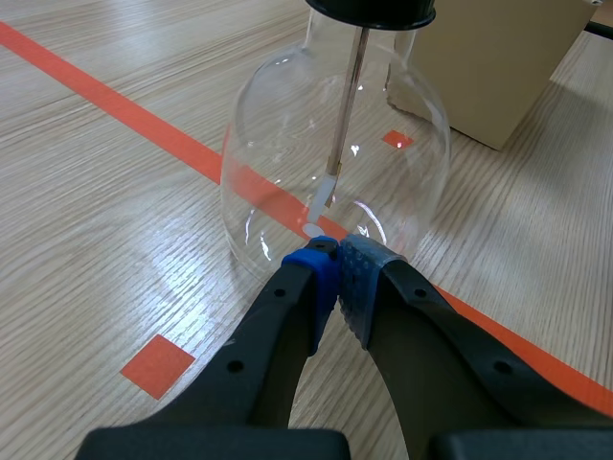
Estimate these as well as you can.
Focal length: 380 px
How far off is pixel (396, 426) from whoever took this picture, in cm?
14.4 centimeters, roughly.
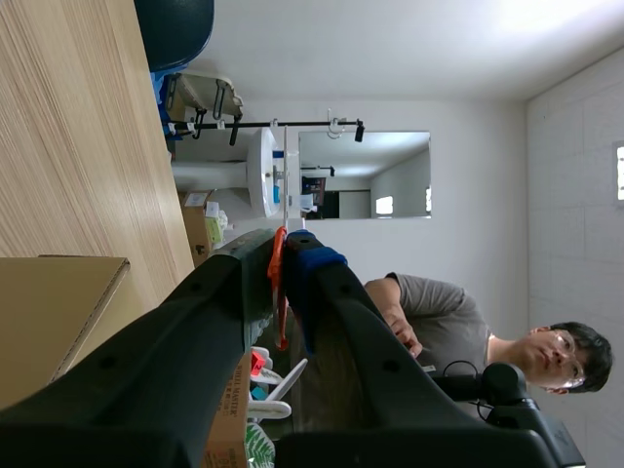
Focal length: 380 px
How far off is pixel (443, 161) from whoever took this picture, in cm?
251.6 centimeters, roughly.
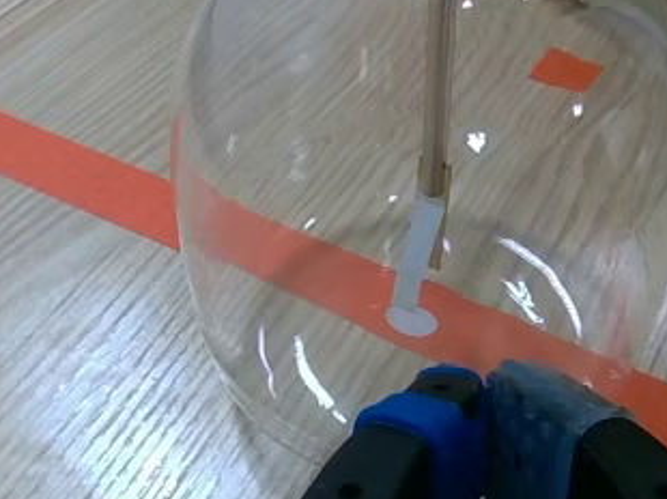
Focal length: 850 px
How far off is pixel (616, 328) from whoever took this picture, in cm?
19.2 centimeters, roughly.
